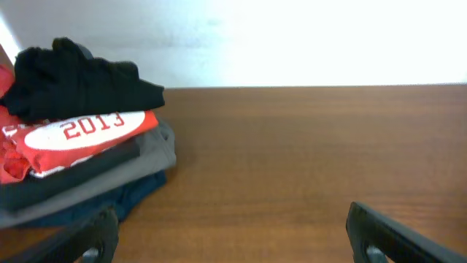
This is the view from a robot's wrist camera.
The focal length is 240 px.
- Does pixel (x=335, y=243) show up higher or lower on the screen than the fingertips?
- Lower
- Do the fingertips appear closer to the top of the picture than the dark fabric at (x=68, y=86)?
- No
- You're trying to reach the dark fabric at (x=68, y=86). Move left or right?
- Left
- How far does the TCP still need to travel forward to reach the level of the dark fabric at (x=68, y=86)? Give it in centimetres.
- 22.1 centimetres
